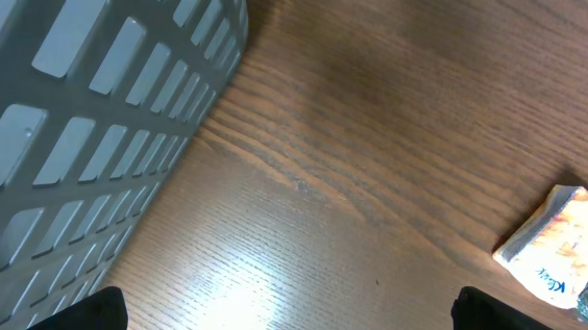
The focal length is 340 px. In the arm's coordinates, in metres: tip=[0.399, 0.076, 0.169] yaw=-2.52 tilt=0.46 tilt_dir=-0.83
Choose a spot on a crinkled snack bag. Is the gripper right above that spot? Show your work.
Crinkled snack bag: pixel (562, 245)
Where the gripper would land: (297, 229)
Offset right in the image ≈ 0.185 m
Offset up in the image ≈ -0.005 m
Image right, in the arm's axes = (cos(yaw), sin(yaw)) = (cos(-2.52), sin(-2.52)) = (-0.813, -0.582)
Image up, in the arm's axes = (-sin(yaw), cos(yaw)) = (0.582, -0.813)
Move = offset right × image right + offset up × image up = 0.185 × (-0.813, -0.582) + (-0.005) × (0.582, -0.813) = (-0.153, -0.104) m
Target = tip + move = (0.399, 0.076) + (-0.153, -0.104) = (0.246, -0.028) m
Distance to move = √((-0.153)² + (-0.104)²) = 0.185 m
Lined up (within 0.02 m)? 0.185 ≥ 0.02, so no
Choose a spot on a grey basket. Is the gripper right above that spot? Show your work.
Grey basket: pixel (90, 77)
Where the gripper would land: (297, 229)
Offset right in the image ≈ -0.068 m
Offset up in the image ≈ 0.072 m
Image right, in the arm's axes = (cos(yaw), sin(yaw)) = (cos(-2.52), sin(-2.52)) = (-0.813, -0.582)
Image up, in the arm's axes = (-sin(yaw), cos(yaw)) = (0.582, -0.813)
Move = offset right × image right + offset up × image up = -0.068 × (-0.813, -0.582) + 0.072 × (0.582, -0.813) = (0.097, -0.019) m
Target = tip + move = (0.399, 0.076) + (0.097, -0.019) = (0.496, 0.057) m
Distance to move = √(0.097² + (-0.019)²) = 0.099 m
Lined up (within 0.02 m)? 0.099 ≥ 0.02, so no
